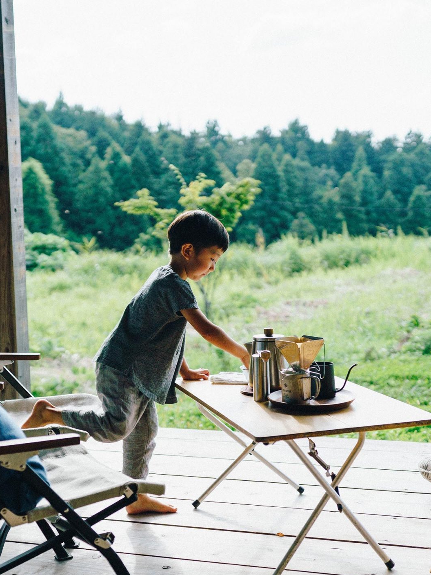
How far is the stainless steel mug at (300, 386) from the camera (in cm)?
207.2
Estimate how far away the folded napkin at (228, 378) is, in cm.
255.1
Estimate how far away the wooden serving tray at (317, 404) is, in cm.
205.5
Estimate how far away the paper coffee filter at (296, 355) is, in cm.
218.8
